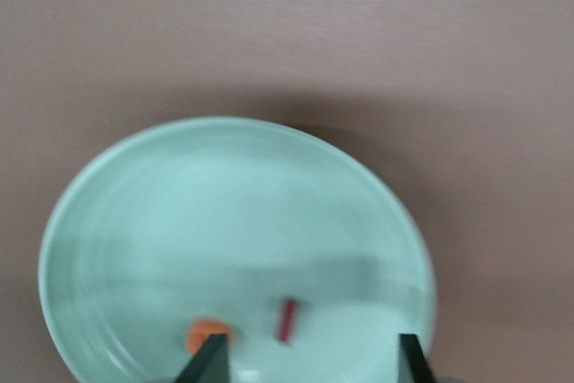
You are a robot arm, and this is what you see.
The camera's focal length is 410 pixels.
Still short of the green plate @ [157, 205] after the jaws advance 0.08 m straight ahead?
no
In the wrist image, what vertical offset does the green plate @ [157, 205] have from the end effector's pointing axis, in metres?
up by 0.054
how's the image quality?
Blurry, soft focus
teleop check: sideways distance from claw to the green plate @ [157, 205], in metres?
left by 0.083
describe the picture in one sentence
A gripper's dark fingertips reach over a pale green plate holding a small orange object and a small dark red one, on a brownish surface.
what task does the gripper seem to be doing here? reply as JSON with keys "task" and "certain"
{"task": "picking up or placing small items on a plate", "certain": false}
